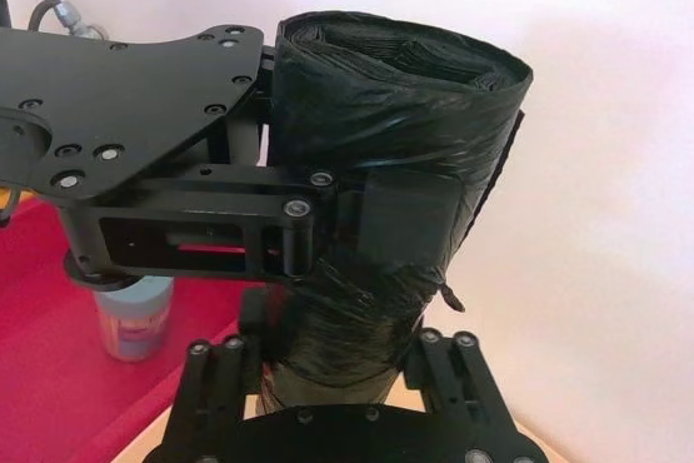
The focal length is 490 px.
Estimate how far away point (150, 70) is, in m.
0.12
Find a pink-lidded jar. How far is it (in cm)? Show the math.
Location: (134, 313)
Edges: (101, 326), (167, 314)
Size in the image = √((167 − 101)² + (326 − 314)²) = 67 px
Real size ≈ 4.2 cm
Distance = focal length × real size / size in the image = 490 × 4.2 / 67 = 30.7 cm
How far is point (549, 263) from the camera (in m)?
0.26
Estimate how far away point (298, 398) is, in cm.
14.9
